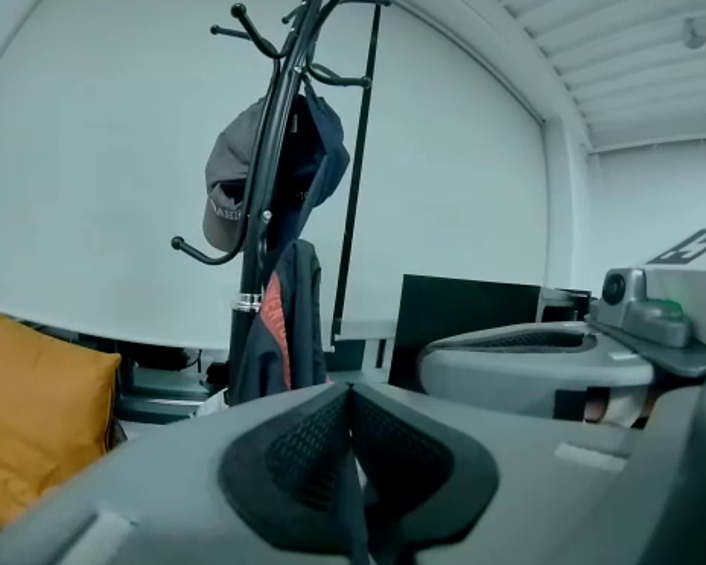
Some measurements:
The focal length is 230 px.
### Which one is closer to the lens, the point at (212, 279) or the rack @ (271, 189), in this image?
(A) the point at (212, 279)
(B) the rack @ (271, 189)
B

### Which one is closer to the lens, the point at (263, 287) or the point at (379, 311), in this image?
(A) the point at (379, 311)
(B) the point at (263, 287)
B

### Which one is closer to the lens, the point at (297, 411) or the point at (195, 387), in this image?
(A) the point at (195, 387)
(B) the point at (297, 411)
B

